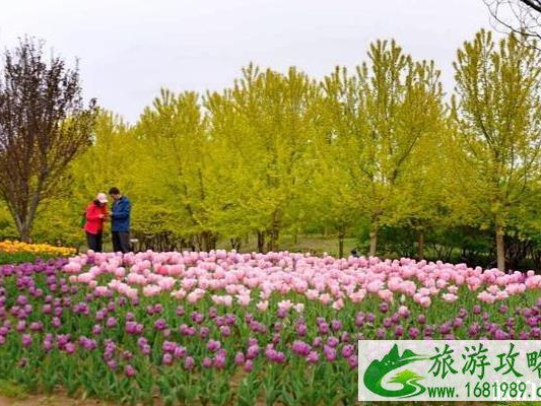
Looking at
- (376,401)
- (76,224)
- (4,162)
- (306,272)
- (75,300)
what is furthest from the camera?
(76,224)

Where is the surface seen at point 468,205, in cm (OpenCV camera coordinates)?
(608, 8, 1997)

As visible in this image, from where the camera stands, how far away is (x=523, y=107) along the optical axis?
62.9ft

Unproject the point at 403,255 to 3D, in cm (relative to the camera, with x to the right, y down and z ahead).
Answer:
(571, 224, 2789)

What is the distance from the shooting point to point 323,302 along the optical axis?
7051mm

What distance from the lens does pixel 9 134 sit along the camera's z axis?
19133 mm

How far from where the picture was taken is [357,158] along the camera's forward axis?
19.9 meters

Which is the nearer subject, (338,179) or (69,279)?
(69,279)

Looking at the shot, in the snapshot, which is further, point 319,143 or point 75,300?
point 319,143

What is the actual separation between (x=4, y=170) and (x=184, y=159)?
604 cm

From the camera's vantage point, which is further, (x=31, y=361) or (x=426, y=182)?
(x=426, y=182)

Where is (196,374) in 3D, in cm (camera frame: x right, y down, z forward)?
(-62, 143, 542)

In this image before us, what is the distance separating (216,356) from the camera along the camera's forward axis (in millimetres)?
5046

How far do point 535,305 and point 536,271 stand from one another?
2080 centimetres

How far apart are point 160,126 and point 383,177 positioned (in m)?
8.63

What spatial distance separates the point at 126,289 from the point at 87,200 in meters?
19.5

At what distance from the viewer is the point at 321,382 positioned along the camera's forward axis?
16.4ft

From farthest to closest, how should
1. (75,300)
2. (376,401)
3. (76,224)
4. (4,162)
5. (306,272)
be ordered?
(76,224) → (4,162) → (306,272) → (75,300) → (376,401)

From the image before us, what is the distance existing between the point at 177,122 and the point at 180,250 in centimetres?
1214

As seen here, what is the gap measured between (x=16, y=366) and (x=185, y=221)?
1807 centimetres

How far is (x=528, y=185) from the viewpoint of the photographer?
64.9 feet

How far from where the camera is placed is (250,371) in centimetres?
518

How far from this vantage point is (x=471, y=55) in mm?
19990
